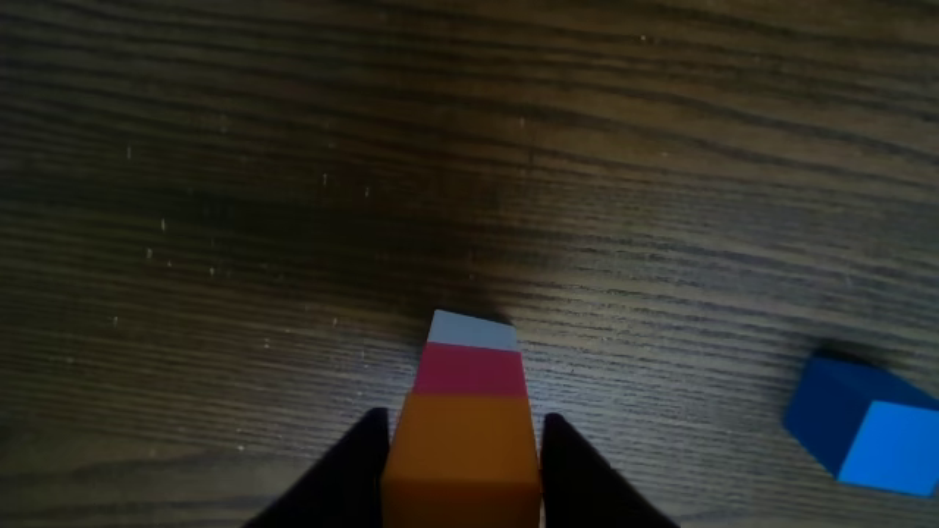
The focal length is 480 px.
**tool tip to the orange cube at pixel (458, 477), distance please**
2.1 cm

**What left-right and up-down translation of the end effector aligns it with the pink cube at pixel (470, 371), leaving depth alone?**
0.1 cm right, 0.5 cm up

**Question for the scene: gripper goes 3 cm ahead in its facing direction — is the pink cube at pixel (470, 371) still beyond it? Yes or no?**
no

